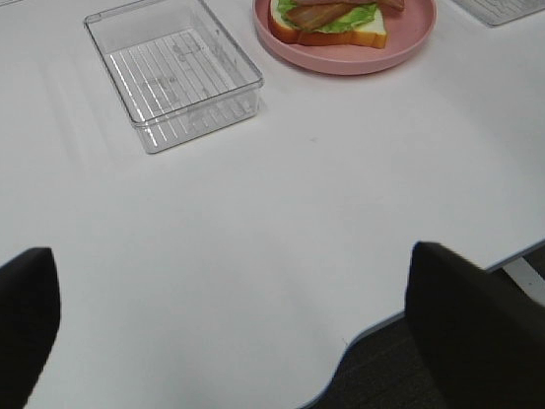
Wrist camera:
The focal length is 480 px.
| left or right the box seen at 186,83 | left |
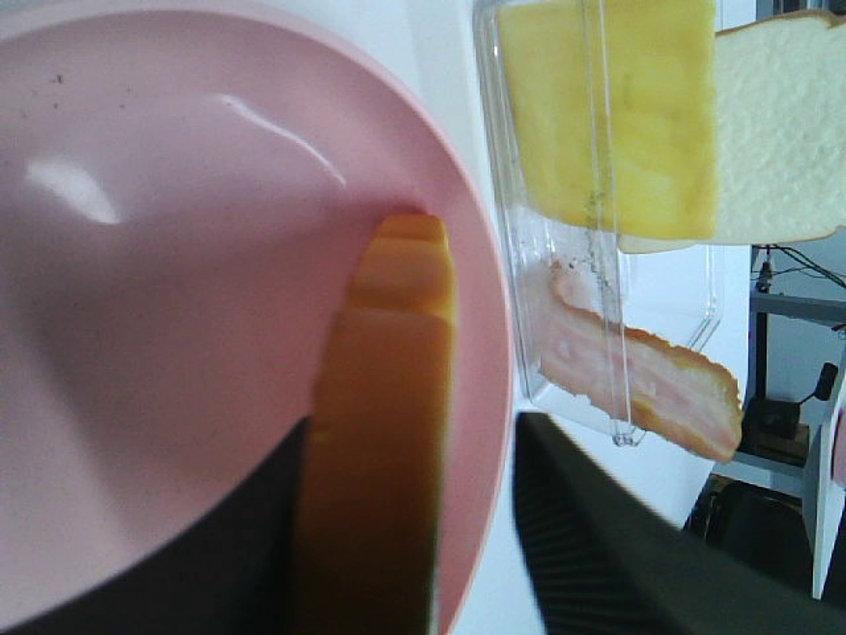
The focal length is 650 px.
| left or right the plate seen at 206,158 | left |
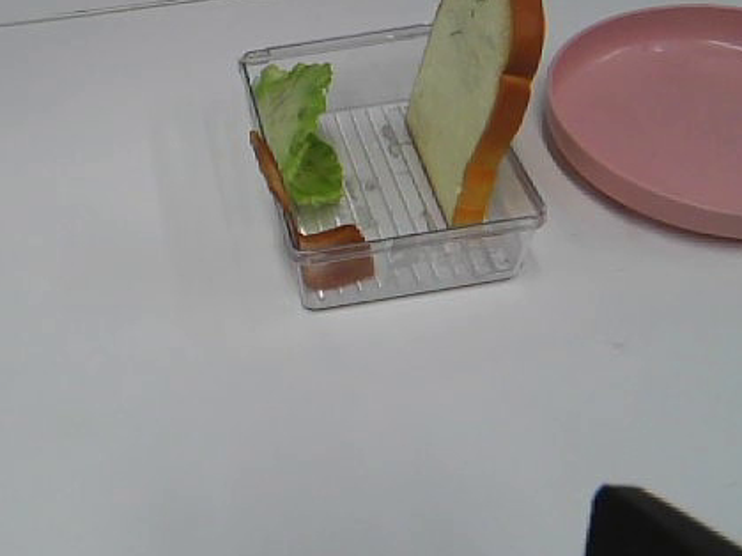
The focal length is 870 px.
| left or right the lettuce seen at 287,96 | right |
